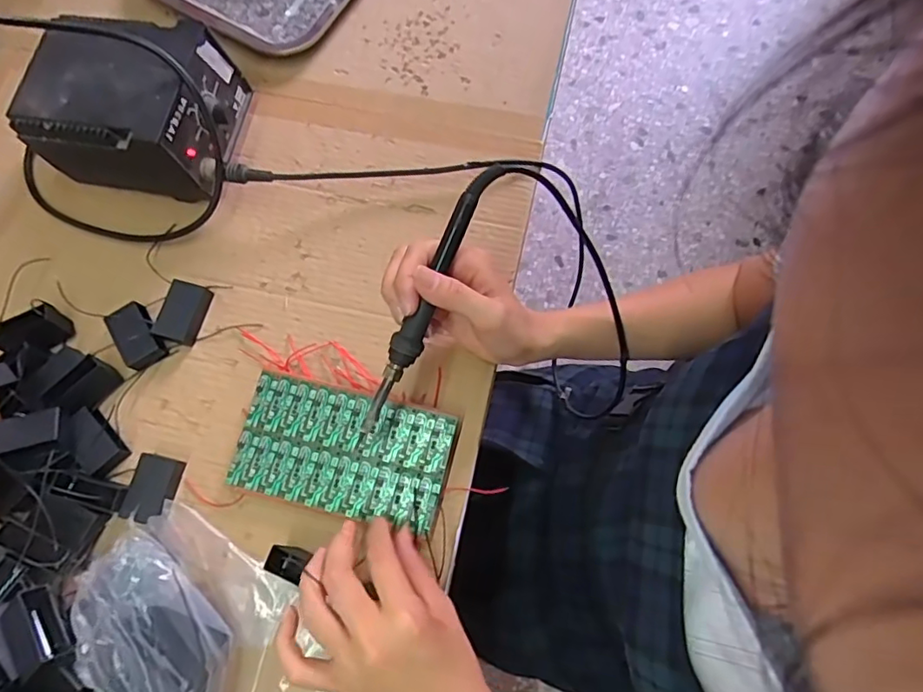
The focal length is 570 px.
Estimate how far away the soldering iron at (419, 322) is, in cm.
37.9
